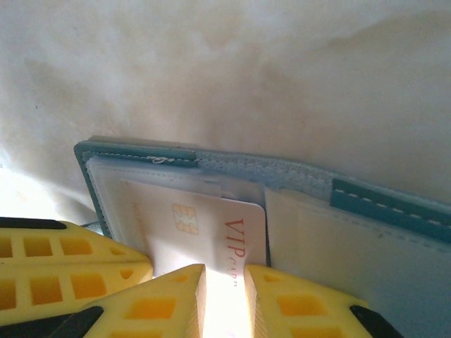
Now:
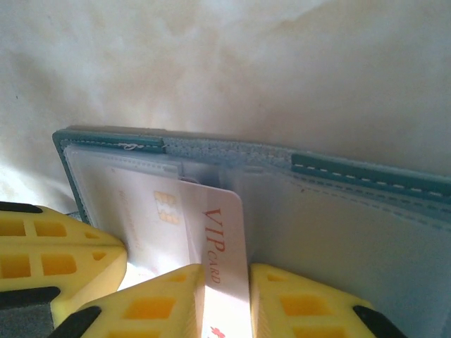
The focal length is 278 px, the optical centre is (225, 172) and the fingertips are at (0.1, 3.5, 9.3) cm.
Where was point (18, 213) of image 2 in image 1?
[43, 231]
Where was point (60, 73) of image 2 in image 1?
[85, 85]
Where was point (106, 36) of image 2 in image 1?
[136, 48]
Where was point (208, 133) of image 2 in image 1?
[244, 150]
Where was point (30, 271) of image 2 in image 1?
[61, 295]
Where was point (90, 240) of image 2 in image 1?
[116, 257]
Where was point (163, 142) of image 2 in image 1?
[195, 156]
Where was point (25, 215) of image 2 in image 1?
[50, 233]
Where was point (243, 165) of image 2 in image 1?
[280, 183]
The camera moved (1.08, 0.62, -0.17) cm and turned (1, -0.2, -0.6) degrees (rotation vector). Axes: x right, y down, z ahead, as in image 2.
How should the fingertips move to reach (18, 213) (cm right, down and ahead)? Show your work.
Same point in image 1: (43, 231)
Lens distortion: small
Corrected for the turn = (43, 231) rotated by (-1, 0.2, 0.6) degrees = (43, 234)
Parallax in x = 43 - 18 = 25 px
Pixels from centre = 43 - 225 = -182 px
Depth = (focal length * move right - pixels from centre * move ahead) / parallax = (278 * 1.08 - (-182) * (-0.17)) / 25 = (300.24 - 30.94) / 25 = 269.3 / 25 = 10.8 cm
Right of the camera ≈ -8.2 cm
Down from the camera ≈ 1.6 cm
Offset = (right, down, depth) - fingertips = (-8.2, 1.6, 10.8) - (0.1, 3.5, 9.3) = (-8.3, -1.9, 1.5) cm
Would the fingertips close on that exact spot? no
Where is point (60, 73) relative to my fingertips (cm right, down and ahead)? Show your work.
Same point in image 1: (85, 85)
Lens distortion: small
Corrected for the turn = (85, 85) rotated by (-1, 0.2, 0.6) degrees = (88, 89)
Parallax in x = 88 - 60 = 28 px
Pixels from centre = 88 - 225 = -137 px
Depth = (focal length * move right - pixels from centre * move ahead) / parallax = (278 * 1.08 - (-137) * (-0.17)) / 28 = (300.24 - 23.29) / 28 = 276.95 / 28 = 9.9 cm
Right of the camera = (x - centre x) * depth / focal length = (60 - 225) * 9.9 / 278 = -5.9 cm
Down from the camera = (y - centre y) * depth / focal length = (73 - 172) * 9.9 / 278 = -3.5 cm
Offset = (right, down, depth) - fingertips = (-5.9, -3.5, 9.9) - (0.1, 3.5, 9.3) = (-6.0, -7.0, 0.6) cm
Would the fingertips close on that exact spot? no
